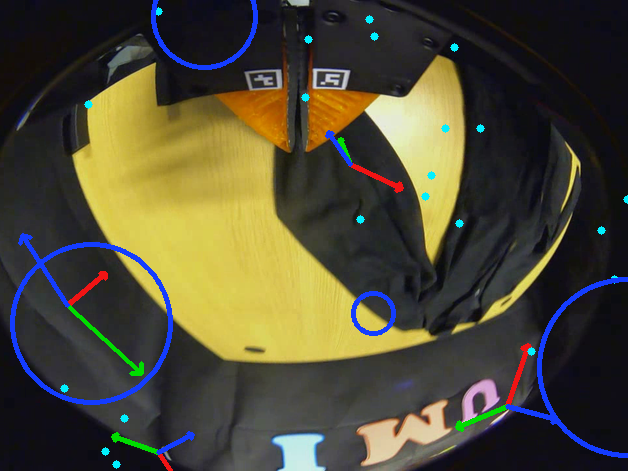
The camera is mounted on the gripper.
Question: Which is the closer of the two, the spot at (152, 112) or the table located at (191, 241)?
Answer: the spot at (152, 112)

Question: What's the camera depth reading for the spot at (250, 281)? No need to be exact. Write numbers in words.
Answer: twenty-nine centimetres

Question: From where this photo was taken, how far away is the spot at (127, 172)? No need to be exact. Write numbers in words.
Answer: seventeen centimetres

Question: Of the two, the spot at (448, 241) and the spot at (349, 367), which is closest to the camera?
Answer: the spot at (448, 241)

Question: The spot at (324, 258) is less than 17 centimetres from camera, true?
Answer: no

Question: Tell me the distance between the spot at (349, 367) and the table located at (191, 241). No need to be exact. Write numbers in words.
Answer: seventy-three centimetres

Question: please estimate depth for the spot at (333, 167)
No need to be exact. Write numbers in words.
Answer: eighteen centimetres

